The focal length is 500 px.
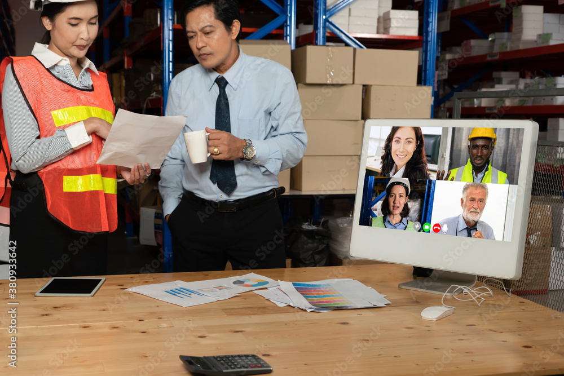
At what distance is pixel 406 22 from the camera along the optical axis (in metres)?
3.54

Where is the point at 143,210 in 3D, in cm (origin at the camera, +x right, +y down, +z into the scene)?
(-121, 20, 439)

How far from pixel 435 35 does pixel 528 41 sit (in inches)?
54.2

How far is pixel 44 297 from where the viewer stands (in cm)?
136

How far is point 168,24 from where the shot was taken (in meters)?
2.93

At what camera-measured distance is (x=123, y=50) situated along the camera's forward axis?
517 cm

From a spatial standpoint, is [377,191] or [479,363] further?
[377,191]

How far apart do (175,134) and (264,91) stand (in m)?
0.51

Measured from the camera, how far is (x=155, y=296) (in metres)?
1.38

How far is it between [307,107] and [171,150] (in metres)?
1.14

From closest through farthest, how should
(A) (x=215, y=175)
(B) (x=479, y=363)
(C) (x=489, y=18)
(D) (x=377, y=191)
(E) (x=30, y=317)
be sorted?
(B) (x=479, y=363), (E) (x=30, y=317), (D) (x=377, y=191), (A) (x=215, y=175), (C) (x=489, y=18)

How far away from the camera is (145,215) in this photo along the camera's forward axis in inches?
173

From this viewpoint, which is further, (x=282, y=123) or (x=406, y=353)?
(x=282, y=123)

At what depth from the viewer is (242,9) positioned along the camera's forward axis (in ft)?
13.8

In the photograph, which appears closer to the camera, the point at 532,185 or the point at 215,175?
the point at 532,185

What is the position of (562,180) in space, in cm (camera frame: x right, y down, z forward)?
(79, -2, 141)

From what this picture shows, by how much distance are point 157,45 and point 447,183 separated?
3439 millimetres

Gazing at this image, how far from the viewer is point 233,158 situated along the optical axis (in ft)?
5.98

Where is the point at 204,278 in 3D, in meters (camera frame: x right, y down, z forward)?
(-0.25, 0.29, 1.59)

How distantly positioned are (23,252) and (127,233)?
12.5 feet

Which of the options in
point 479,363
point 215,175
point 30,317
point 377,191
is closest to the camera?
point 479,363

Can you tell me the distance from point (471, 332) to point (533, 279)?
49cm

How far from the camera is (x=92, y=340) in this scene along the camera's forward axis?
3.54 ft
